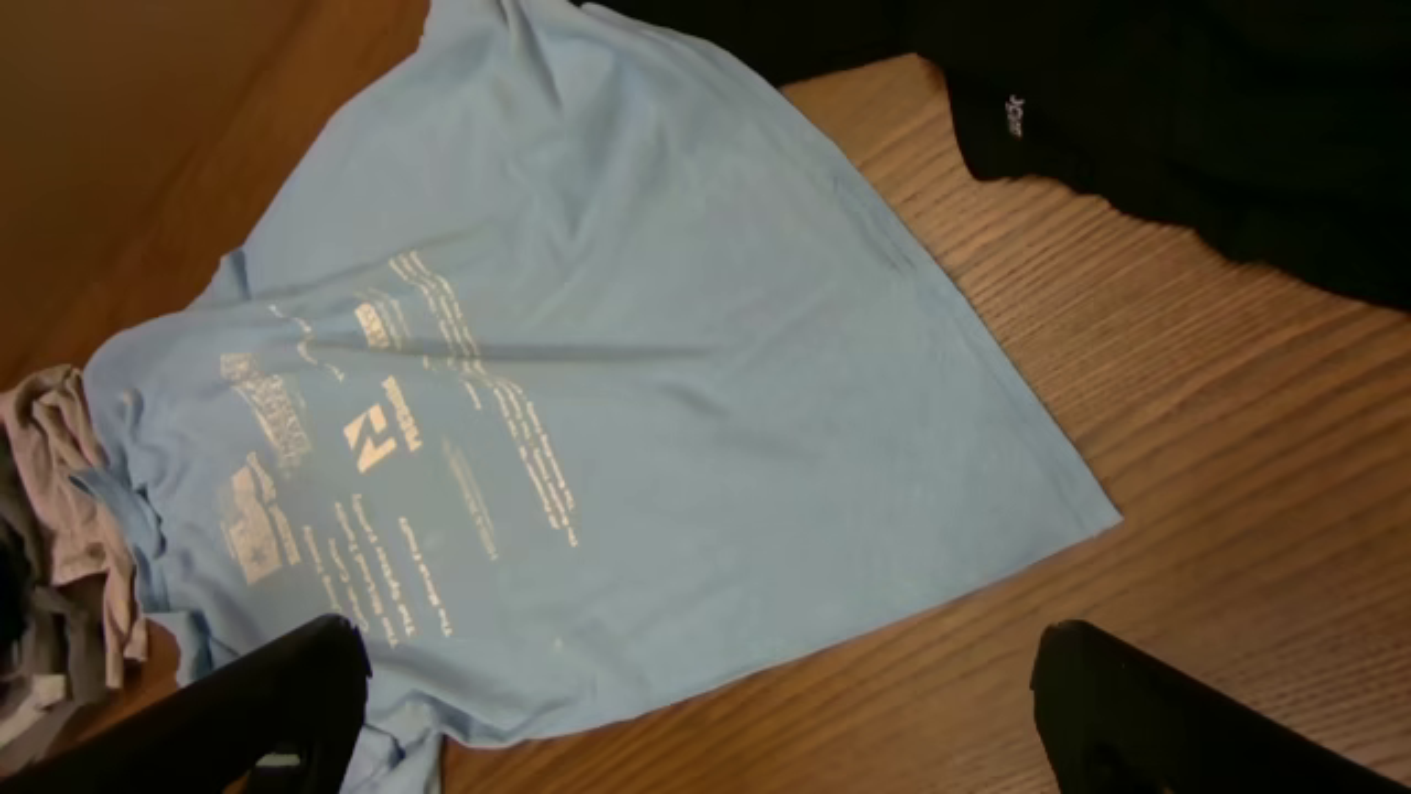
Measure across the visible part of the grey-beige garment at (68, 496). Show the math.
Actual span ≈ 28.4 cm
Edge pixels: (34, 375), (121, 683)
Apparent span = √((121 - 34)² + (683 - 375)²) = 320 px
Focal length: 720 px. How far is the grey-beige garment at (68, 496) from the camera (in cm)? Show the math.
Distance = focal length × actual span / apparent span = 720 × 28.4 / 320 = 63.9 cm
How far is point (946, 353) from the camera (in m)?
0.34
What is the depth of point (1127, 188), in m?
0.29
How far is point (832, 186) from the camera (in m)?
0.36
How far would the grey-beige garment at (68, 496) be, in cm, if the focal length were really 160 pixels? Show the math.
Distance = focal length × actual span / apparent span = 160 × 28.4 / 320 = 14.2 cm
